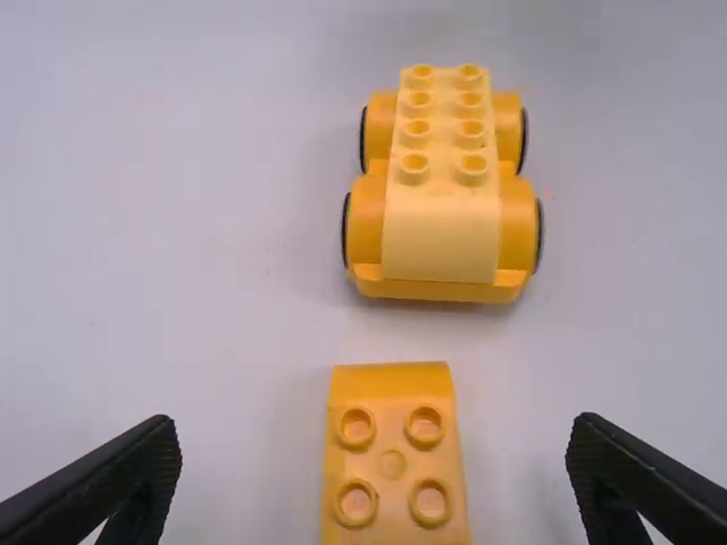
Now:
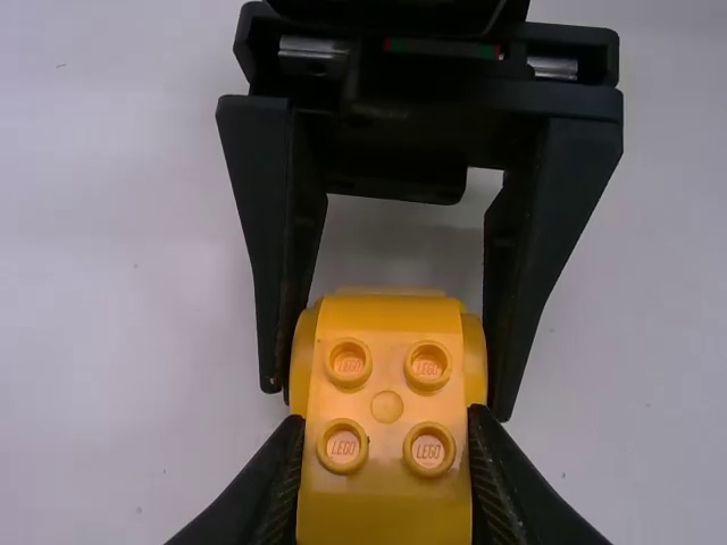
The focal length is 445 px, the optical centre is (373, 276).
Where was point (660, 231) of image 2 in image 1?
[692, 89]
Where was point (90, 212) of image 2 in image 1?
[199, 99]
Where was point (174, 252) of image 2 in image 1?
[271, 119]
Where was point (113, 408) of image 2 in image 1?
[233, 216]
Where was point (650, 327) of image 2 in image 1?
[686, 152]
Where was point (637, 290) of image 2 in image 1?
[673, 128]
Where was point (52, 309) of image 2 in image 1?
[177, 159]
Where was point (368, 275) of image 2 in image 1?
hidden
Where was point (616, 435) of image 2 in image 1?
[661, 221]
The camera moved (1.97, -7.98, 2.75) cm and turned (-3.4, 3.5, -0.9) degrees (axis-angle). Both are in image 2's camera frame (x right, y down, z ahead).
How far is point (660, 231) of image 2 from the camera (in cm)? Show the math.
Match in image 1: (692, 89)
Lens distortion: small
Without the rotation = (692, 89) rotated by (3.4, -3.5, 0.9) degrees = (663, 70)
Disparity in y = 70 - 231 = -161 px
Pixels from centre = 70 - 276 = -206 px
Depth = (focal length * move down - pixels from centre * move ahead) / disparity = (445 * (-7.98) - (-206) * 2.75) / (-161) = (-3551.1 - (-566.5)) / (-161) = -2984.6 / (-161) = 18.5 cm
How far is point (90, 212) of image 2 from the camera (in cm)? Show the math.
Match in image 1: (199, 99)
Lens distortion: small
Without the rotation = (199, 99) rotated by (3.4, -3.5, 0.9) degrees = (165, 59)
Disparity in y = 59 - 212 = -153 px
Pixels from centre = 59 - 276 = -217 px
Depth = (focal length * move down - pixels from centre * move ahead) / disparity = (445 * (-7.98) - (-217) * 2.75) / (-153) = (-3551.1 - (-596.75)) / (-153) = -2954.35 / (-153) = 19.3 cm
